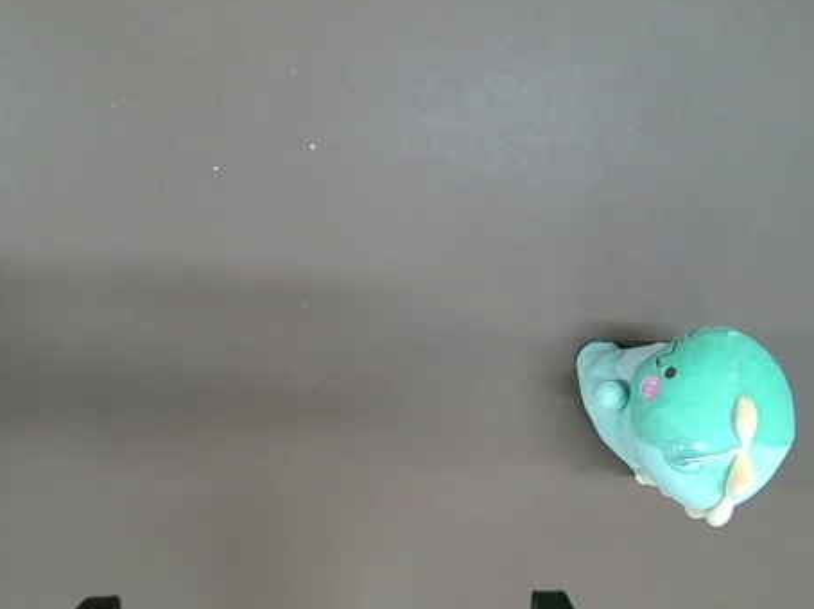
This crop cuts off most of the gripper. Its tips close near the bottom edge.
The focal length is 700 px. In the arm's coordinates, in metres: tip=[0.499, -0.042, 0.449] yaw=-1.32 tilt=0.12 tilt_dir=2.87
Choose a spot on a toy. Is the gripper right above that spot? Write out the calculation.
Toy: at (694, 409)
Spot straight below the gripper: (387, 308)
Offset right in the image ≈ 0.202 m
Offset up in the image ≈ -0.040 m
Image right, in the arm's axes = (cos(yaw), sin(yaw)) = (cos(-1.32), sin(-1.32)) = (0.248, -0.969)
Image up, in the arm's axes = (-sin(yaw), cos(yaw)) = (0.969, 0.248)
Move = offset right × image right + offset up × image up = 0.202 × (0.248, -0.969) + (-0.040) × (0.969, 0.248) = (0.011, -0.206) m
Goal = tip + move = (0.499, -0.042) + (0.011, -0.206) = (0.510, -0.248) m
Length of the move = √(0.011² + (-0.206)²) = 0.206 m
Lined up (within 0.02 m)? 0.206 ≥ 0.02, so no
